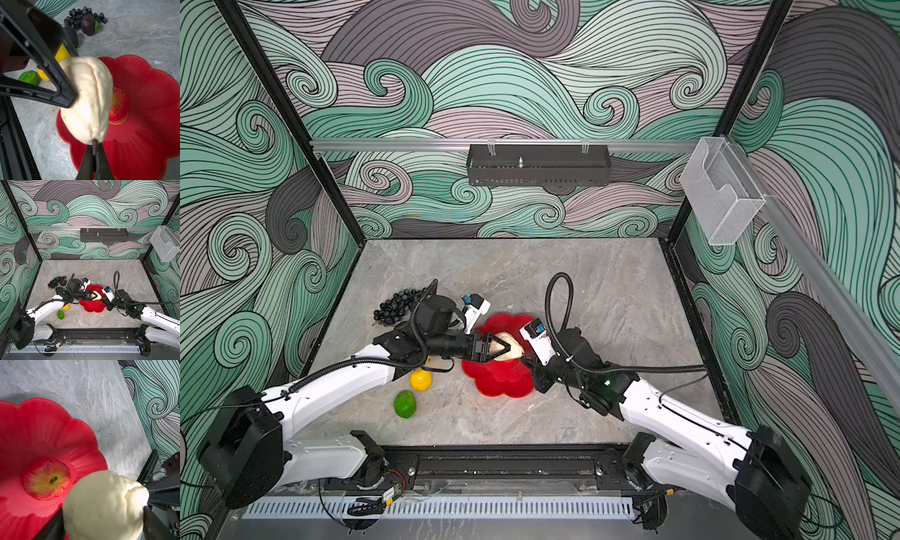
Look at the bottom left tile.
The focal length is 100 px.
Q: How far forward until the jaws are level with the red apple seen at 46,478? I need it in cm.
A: 5.2 cm.
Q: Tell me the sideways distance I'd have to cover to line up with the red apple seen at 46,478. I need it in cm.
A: Left 7.8 cm.
